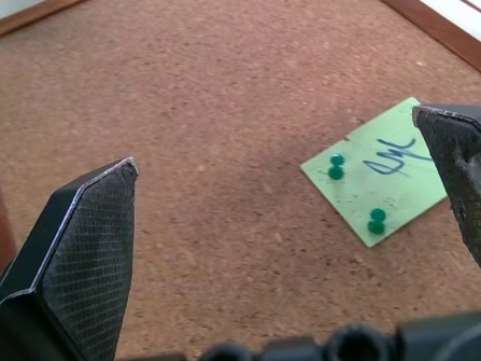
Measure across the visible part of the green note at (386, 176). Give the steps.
True size ≈ 5.2 cm
Edge pixels: (356, 130), (413, 217)
Apparent size = √((413 − 356)² + (217 − 130)²) = 104 px
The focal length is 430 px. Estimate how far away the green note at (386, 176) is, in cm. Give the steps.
Depth = focal length × true size / apparent size = 430 × 5.2 / 104 = 21.5 cm
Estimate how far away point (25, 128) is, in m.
0.239
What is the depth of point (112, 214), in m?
0.088
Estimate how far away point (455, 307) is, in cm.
17.1
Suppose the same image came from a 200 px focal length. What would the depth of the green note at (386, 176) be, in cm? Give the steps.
Depth = focal length × true size / apparent size = 200 × 5.2 / 104 = 10.0 cm
